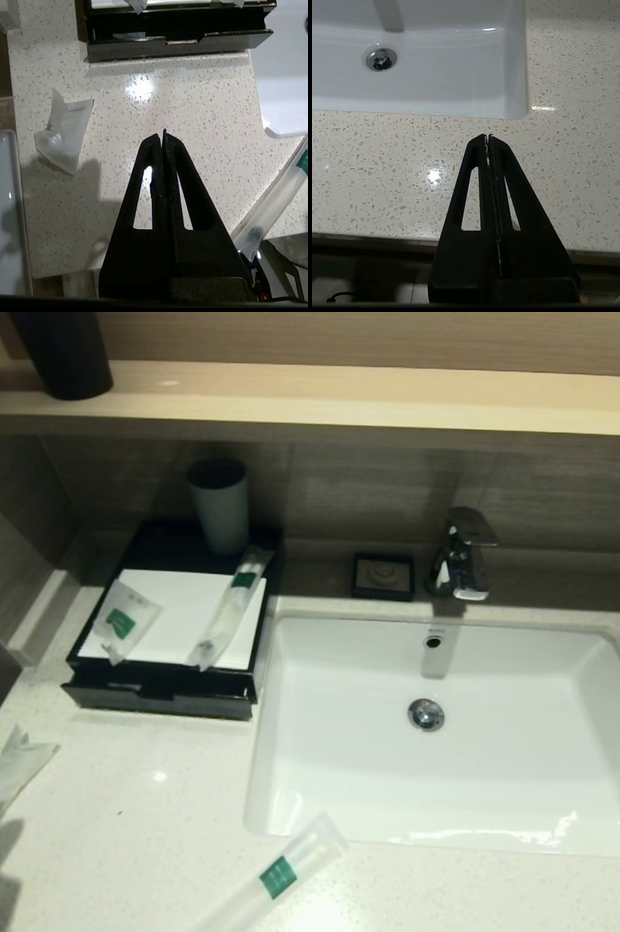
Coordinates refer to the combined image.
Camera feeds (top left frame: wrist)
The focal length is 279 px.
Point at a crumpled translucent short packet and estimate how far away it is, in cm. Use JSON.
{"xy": [65, 130], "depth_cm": 31.3}
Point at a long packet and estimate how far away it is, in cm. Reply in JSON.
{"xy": [285, 184], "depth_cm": 34.8}
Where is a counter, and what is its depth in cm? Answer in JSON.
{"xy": [197, 112], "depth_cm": 36.0}
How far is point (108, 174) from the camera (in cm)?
34.2
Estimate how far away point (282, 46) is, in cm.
53.1
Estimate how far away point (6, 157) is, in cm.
55.6
